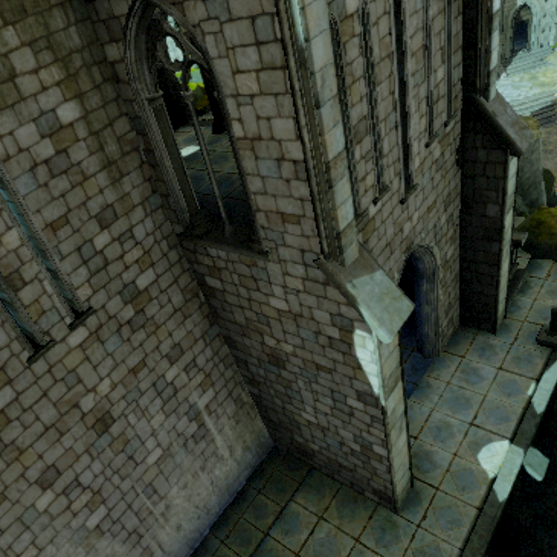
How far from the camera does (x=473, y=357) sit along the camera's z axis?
51.4 feet

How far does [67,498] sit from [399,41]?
10779 mm

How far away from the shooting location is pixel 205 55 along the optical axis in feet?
23.2

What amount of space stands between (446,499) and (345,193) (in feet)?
28.0

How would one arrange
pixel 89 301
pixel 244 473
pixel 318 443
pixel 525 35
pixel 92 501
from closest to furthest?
pixel 89 301 → pixel 92 501 → pixel 318 443 → pixel 244 473 → pixel 525 35

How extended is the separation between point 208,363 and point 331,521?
4.94 metres

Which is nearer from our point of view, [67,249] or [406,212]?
[67,249]

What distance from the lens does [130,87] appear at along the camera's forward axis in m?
8.32

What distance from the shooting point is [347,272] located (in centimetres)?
847

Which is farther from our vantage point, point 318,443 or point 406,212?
point 318,443

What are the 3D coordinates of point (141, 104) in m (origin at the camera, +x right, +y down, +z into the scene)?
(-2.48, -3.12, 8.48)

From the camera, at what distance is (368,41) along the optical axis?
8.48 meters

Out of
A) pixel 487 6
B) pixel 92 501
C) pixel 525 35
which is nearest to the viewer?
pixel 92 501

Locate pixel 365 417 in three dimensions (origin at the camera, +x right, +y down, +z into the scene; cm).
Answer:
(171, 288, 1053)

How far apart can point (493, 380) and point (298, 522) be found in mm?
6807

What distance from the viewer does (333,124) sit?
716cm

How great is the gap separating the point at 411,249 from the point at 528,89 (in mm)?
35488

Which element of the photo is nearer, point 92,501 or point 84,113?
point 84,113

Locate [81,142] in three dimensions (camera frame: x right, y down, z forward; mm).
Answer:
(-3454, -2379, 8102)

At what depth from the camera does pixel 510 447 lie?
523 inches

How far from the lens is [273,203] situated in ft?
26.6

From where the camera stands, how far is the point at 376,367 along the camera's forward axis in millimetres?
9256

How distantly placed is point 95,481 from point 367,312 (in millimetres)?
6444
